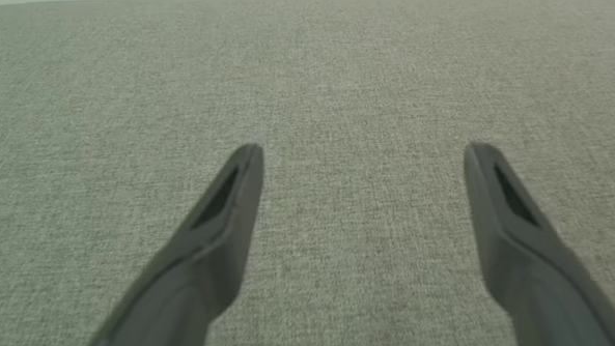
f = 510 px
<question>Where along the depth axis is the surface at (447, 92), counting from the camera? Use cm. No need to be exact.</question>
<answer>26 centimeters</answer>
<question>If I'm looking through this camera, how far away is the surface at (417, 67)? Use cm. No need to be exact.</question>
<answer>29 centimeters</answer>
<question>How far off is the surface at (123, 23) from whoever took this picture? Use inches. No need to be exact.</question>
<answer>14 inches</answer>
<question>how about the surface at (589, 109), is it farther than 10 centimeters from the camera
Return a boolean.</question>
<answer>true</answer>
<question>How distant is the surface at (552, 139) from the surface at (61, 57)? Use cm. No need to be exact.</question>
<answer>28 centimeters</answer>
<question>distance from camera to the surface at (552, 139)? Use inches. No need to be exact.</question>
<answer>9 inches</answer>
